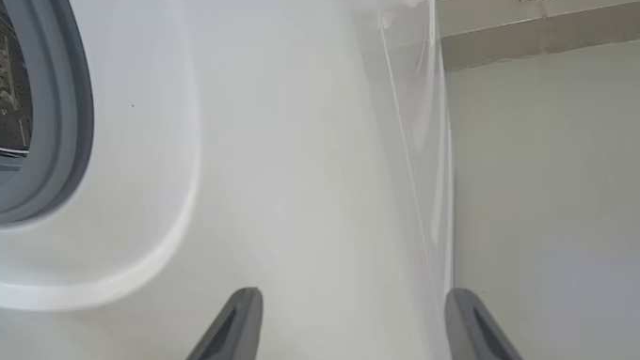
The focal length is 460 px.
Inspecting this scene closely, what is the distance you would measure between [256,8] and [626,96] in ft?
2.423

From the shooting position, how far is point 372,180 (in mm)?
209

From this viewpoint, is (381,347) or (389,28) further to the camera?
(381,347)

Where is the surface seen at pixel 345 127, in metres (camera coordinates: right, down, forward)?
(0.011, -0.021, 0.195)

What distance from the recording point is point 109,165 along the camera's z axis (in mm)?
266

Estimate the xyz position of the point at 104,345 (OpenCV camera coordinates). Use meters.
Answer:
(-0.182, 0.139, 0.379)

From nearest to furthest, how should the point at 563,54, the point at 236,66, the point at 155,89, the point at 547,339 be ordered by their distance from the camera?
1. the point at 236,66
2. the point at 155,89
3. the point at 547,339
4. the point at 563,54

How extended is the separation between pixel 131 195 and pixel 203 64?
0.398 feet

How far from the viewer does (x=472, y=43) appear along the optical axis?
0.836 meters

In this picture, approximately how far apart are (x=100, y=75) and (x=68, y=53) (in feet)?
0.053

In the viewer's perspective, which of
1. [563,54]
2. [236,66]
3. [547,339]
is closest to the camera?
[236,66]

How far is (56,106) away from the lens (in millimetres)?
241

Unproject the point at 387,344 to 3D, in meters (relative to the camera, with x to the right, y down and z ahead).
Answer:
(0.044, 0.109, 0.295)

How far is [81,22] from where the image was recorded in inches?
8.27

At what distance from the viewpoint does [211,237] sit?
26.0cm

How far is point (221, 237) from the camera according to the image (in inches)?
10.16

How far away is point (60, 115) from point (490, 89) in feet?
2.454

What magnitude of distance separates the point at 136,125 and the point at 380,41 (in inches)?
5.13

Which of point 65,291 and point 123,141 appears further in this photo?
point 65,291

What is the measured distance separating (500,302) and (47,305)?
1.399 feet

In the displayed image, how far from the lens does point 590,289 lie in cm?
46.0

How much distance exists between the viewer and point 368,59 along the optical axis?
0.184 metres

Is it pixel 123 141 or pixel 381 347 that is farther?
pixel 381 347
